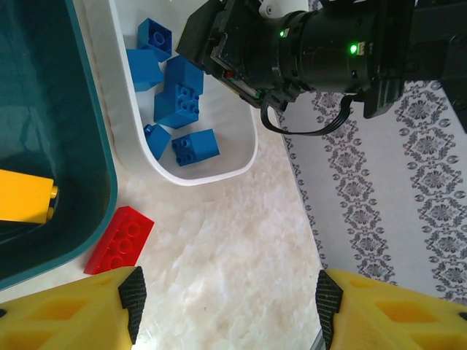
Q: Which side of the frame, right or left, holds the yellow brick located at (26, 195)?
A: left
Q: Taking min over x of the image's centre point and the yellow brick located at (26, 195), which would be picked, the object or the centre?
A: the object
Q: Going to the red brick located at (120, 239) and then back again, does the gripper move rightward first, in the camera's view?
A: no
